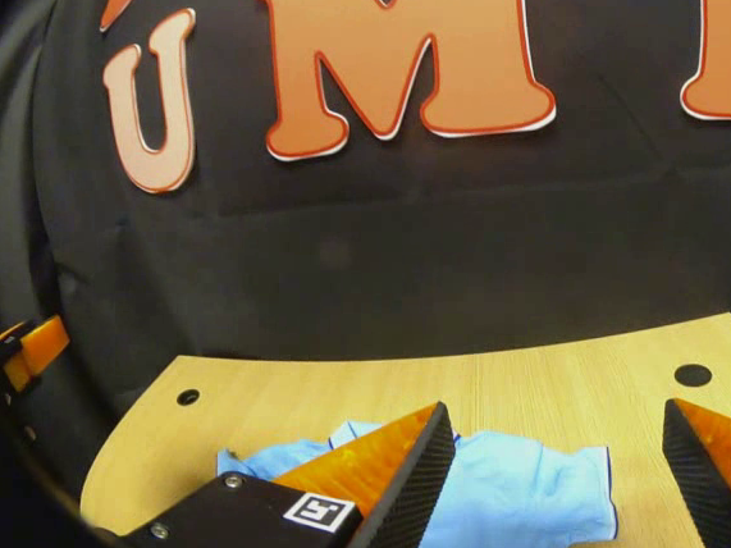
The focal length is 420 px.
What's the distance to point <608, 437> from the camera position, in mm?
361 mm

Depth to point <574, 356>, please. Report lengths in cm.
52.4 cm

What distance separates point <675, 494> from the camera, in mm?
251 mm

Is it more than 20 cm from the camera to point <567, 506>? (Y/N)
Y

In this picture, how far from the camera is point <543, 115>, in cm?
37.9 cm

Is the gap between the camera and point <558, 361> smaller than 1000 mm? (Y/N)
Y

